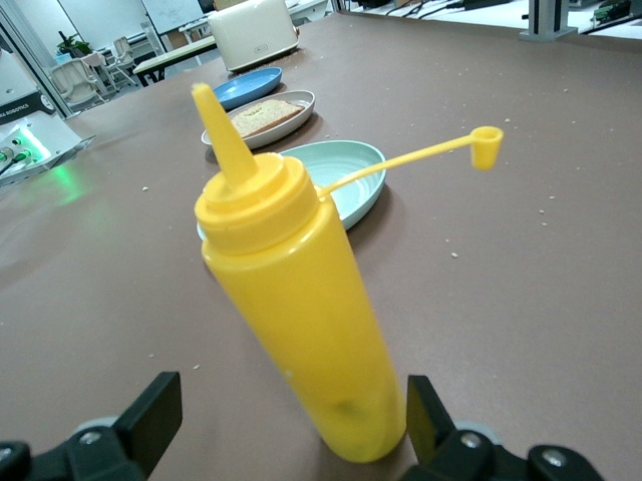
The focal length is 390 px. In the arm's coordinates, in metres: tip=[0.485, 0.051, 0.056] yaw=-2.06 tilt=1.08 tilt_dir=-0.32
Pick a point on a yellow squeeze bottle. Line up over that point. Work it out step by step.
Yellow squeeze bottle: at (277, 251)
Where the gripper would land: (298, 383)
Error right in the picture ≈ 0.021 m (as if seen from straight overhead; perspective puts the point's pixel left of the landing spot)
Error up in the picture ≈ -0.010 m (as if seen from straight overhead; perspective puts the point's pixel above the landing spot)
Picture right, in the arm's axes = (cos(yaw), sin(yaw)) = (cos(-2.06), sin(-2.06)) = (-0.470, -0.883)
Picture up, in the arm's axes = (-sin(yaw), cos(yaw)) = (0.883, -0.470)
Move = error right · picture right + error up · picture up = 0.021 · (-0.470, -0.883) + (-0.010) · (0.883, -0.470) = (-0.019, -0.014) m
Target = tip + move = (0.485, 0.051) + (-0.019, -0.014) = (0.466, 0.037) m
Length of the move = √((-0.019)² + (-0.014)²) = 0.024 m
Already lined up (within 0.02 m)? 0.024 ≥ 0.02, so no
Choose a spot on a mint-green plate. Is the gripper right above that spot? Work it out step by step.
Mint-green plate: at (328, 160)
Where the gripper would land: (298, 383)
Error right in the picture ≈ 0.005 m
Error up in the picture ≈ 0.321 m
Picture right, in the arm's axes = (cos(yaw), sin(yaw)) = (cos(-2.06), sin(-2.06)) = (-0.470, -0.883)
Picture up, in the arm's axes = (-sin(yaw), cos(yaw)) = (0.883, -0.470)
Move = error right · picture right + error up · picture up = 0.005 · (-0.470, -0.883) + 0.321 · (0.883, -0.470) = (0.281, -0.155) m
Target = tip + move = (0.485, 0.051) + (0.281, -0.155) = (0.766, -0.104) m
Length of the move = √(0.281² + (-0.155)²) = 0.321 m
Lined up (within 0.02 m)? 0.321 ≥ 0.02, so no
